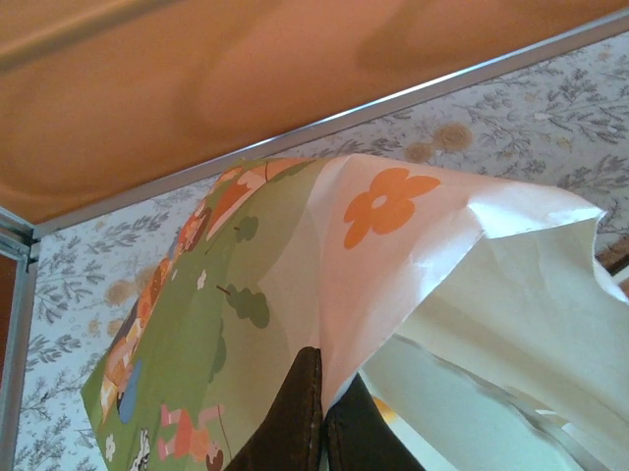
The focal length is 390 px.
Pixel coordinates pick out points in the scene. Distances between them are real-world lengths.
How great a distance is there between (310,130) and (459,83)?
0.184 meters

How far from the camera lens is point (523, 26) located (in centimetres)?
44.2

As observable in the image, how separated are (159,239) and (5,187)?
8.07 inches

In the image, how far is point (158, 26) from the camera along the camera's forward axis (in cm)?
34.8

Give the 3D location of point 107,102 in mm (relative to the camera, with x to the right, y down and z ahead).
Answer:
(-216, -138, 396)

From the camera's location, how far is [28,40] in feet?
1.082

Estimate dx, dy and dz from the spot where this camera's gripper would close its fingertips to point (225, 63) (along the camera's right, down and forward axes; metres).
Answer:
(-0.094, -0.210, 0.299)

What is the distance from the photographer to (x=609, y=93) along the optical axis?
0.393 metres

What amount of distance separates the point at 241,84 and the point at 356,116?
0.139m

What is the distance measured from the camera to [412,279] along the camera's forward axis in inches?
3.25

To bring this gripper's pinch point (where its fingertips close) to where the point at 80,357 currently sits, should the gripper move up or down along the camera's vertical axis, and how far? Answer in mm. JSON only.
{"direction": "down", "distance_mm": 93}

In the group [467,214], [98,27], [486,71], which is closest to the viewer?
[467,214]

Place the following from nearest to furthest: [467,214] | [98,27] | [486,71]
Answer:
[467,214]
[98,27]
[486,71]

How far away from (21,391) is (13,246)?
20.0 centimetres

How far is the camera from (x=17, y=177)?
1.456 ft

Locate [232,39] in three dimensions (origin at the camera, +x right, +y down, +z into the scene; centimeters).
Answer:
(-8.2, -19.3, 37.6)

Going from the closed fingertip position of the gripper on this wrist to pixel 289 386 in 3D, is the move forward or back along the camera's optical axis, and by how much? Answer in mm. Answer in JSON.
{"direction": "back", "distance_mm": 24}

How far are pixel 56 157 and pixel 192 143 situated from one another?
15.2 cm

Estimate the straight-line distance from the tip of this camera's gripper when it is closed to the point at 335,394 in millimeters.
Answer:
28

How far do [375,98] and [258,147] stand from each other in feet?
0.518

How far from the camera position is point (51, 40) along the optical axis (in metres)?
0.335

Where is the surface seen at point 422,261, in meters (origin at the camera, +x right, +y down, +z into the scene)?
(0.023, 0.006, 0.083)

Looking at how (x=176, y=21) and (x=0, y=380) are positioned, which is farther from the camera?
(x=0, y=380)

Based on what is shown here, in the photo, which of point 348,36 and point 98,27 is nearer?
point 98,27

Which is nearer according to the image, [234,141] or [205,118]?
[205,118]

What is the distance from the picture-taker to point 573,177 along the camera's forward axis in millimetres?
361

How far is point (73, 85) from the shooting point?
0.372 m
